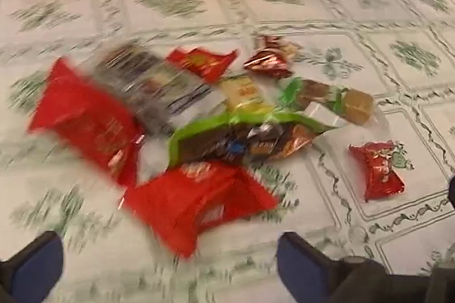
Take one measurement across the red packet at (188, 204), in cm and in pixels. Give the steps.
True span ~ 5.9 cm
Edges: (148, 228), (247, 171)
Apparent span = sqrt((247 - 148)**2 + (228 - 171)**2) = 114 px
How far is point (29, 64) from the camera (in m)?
0.278
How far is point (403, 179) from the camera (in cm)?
24.6
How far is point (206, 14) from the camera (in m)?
0.330
